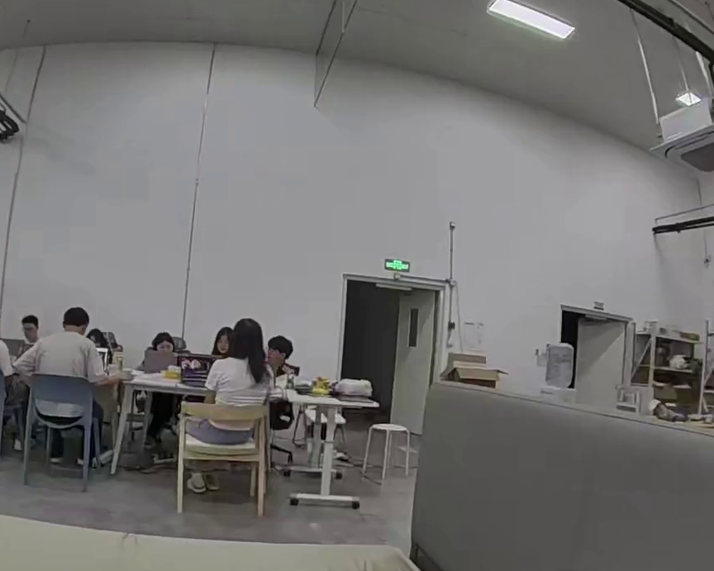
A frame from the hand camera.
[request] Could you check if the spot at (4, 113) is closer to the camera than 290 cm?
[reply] no
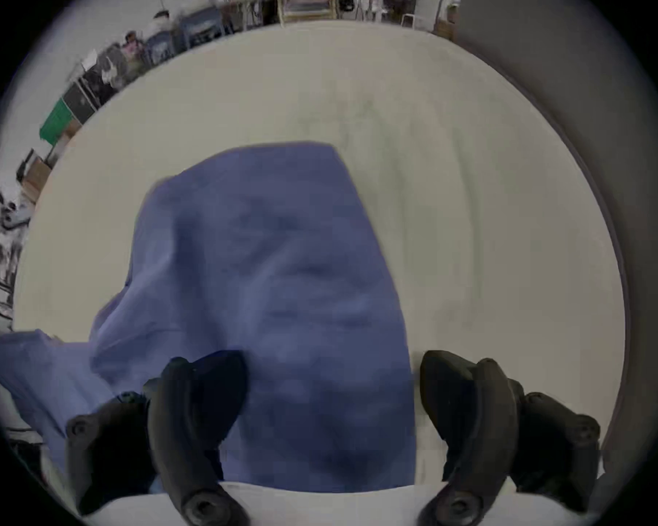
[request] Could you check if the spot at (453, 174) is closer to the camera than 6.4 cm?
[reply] no
